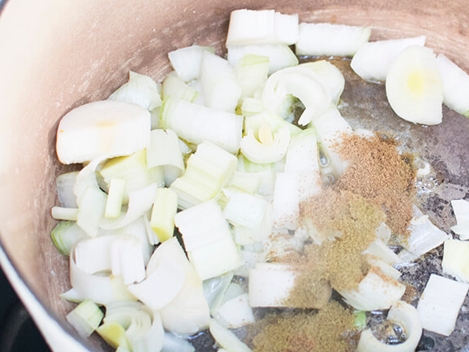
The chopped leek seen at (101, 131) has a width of 20 mm.
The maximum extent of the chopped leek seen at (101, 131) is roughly 33 mm.
